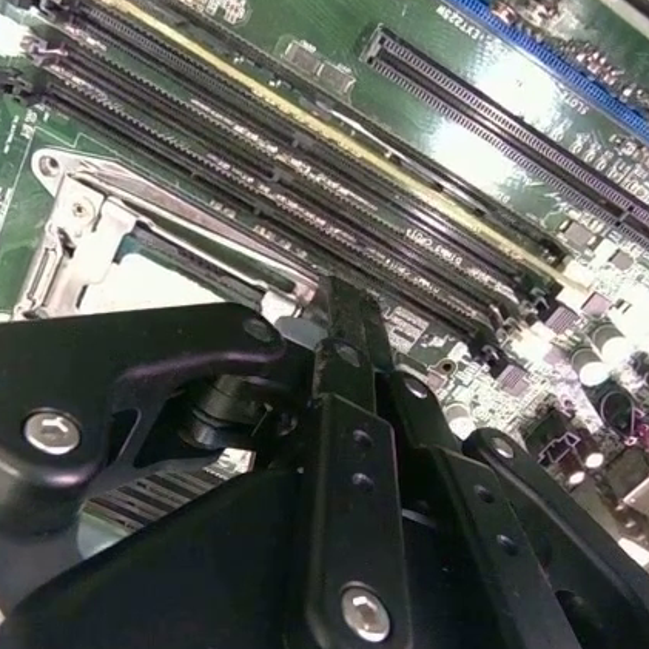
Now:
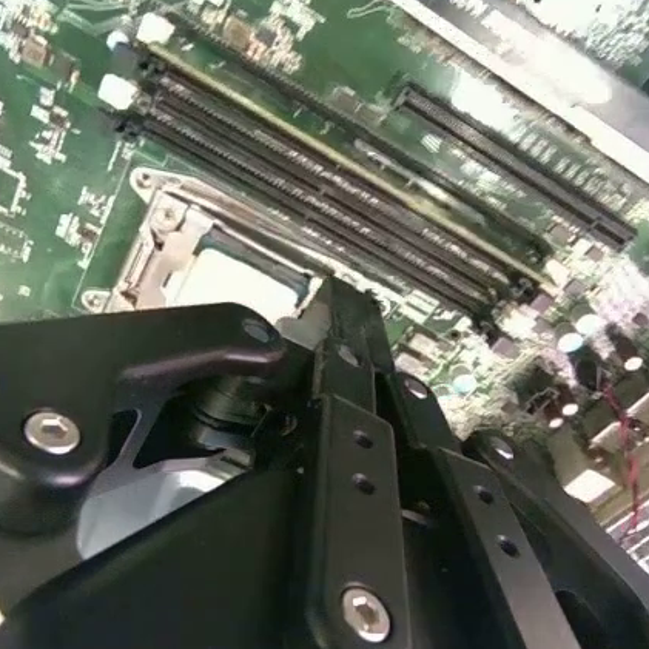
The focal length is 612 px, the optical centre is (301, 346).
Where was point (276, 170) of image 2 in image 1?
[219, 150]
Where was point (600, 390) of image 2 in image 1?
[634, 434]
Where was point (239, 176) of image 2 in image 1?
[172, 159]
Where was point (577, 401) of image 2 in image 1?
[601, 450]
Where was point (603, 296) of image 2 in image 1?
[632, 315]
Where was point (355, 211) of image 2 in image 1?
[320, 204]
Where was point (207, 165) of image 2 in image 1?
[130, 145]
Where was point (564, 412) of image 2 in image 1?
[587, 463]
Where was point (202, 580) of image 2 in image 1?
on the gripper
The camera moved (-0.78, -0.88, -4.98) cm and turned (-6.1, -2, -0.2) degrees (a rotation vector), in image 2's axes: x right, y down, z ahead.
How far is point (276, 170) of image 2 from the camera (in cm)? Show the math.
Match in image 1: (219, 150)
Lens distortion: small
Without the rotation = (219, 150) rotated by (6.1, 2, 0.2) degrees = (239, 76)
Shift in y = 76 - 170 = -94 px
Pixels from centre = 76 - 346 = -270 px
Depth = (focal length · move down - pixels from centre · move ahead) / shift = (612 · (-0.88) - (-270) · (-4.98)) / (-94) = (-538.56 - 1344.6) / (-94) = -1883.16 / (-94) = 20.0 cm
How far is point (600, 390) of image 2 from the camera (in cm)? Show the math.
Match in image 1: (634, 434)
Lens distortion: small
Without the rotation = (634, 434) rotated by (6.1, 2, 0.2) degrees = (659, 371)
Shift in x = 659 - 600 = 59 px
Pixels from centre = 659 - 301 = 358 px
Depth = (focal length · move right - pixels from centre · move ahead) / shift = (612 · (-0.78) - 358 · (-4.98)) / 59 = (-477.36 - (-1782.84)) / 59 = 1305.48 / 59 = 22.1 cm
